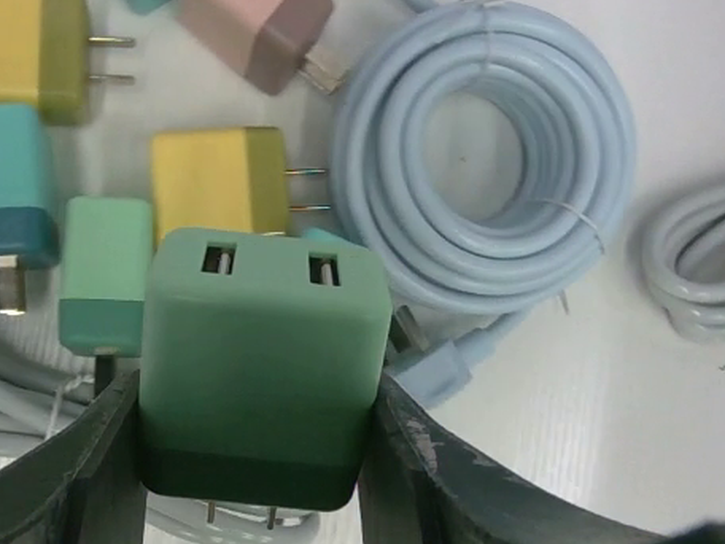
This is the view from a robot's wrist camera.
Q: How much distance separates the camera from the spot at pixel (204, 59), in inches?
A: 9.7
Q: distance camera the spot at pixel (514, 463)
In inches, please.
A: 10.6
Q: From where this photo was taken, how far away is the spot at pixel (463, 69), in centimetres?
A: 23.3
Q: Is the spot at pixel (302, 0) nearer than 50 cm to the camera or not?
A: Yes
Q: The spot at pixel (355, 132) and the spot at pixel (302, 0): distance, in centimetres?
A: 4.4
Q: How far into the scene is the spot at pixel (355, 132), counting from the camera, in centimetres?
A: 22.7
